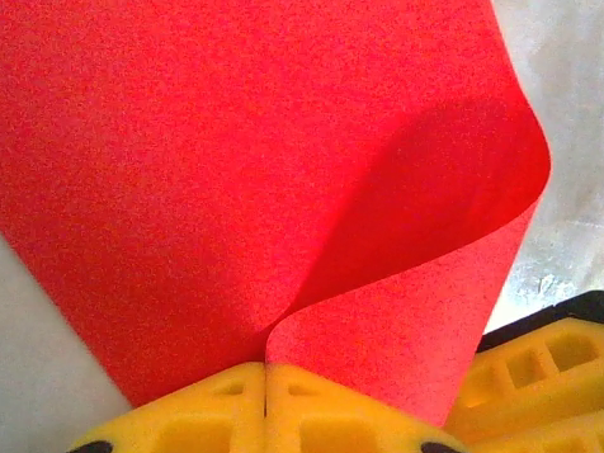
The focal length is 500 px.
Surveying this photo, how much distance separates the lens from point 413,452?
64mm

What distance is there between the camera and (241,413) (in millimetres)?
73

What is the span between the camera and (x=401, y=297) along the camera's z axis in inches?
3.84

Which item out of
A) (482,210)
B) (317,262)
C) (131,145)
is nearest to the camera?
(131,145)

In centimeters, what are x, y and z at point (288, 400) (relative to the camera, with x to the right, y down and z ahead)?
(-0.2, 2.6, 7.7)

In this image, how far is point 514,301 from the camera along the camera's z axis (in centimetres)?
16.2

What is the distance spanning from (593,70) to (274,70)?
0.123m

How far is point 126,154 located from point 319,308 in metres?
0.045

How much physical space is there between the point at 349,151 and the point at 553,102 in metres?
0.084

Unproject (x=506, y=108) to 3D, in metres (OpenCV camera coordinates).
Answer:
(0.046, -0.027, 0.116)

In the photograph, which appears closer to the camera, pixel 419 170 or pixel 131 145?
pixel 131 145

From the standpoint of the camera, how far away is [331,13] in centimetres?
8.1

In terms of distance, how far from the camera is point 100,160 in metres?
0.065

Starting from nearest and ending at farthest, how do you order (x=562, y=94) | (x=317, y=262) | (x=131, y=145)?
(x=131, y=145) → (x=317, y=262) → (x=562, y=94)

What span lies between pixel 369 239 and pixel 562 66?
0.087 meters

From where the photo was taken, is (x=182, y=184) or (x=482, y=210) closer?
(x=182, y=184)

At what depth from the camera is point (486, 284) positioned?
10.9 centimetres

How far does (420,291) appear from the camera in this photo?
0.099 meters

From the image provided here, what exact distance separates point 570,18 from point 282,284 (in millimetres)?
112

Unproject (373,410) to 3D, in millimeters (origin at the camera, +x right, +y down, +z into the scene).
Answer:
(10, 27, 75)

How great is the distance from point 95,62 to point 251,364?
5.6 cm

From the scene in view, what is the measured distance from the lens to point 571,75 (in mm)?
147
